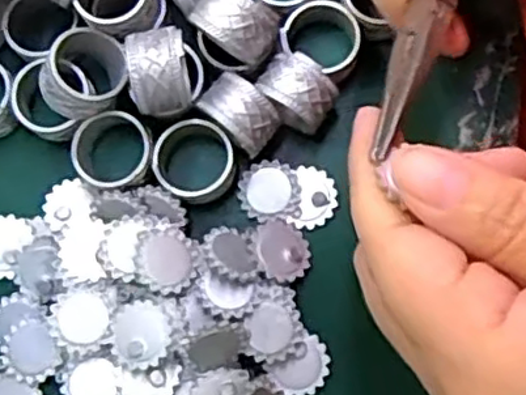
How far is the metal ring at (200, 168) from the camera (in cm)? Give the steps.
Edge pixels: (195, 118), (195, 207)
True size: about 3.1 cm
Size in pixels = 207 - 118 = 89 px
Focal length: about 780 px
Distance = focal length * true size / size in pixels = 780 * 3.1 / 89 = 27.2 cm
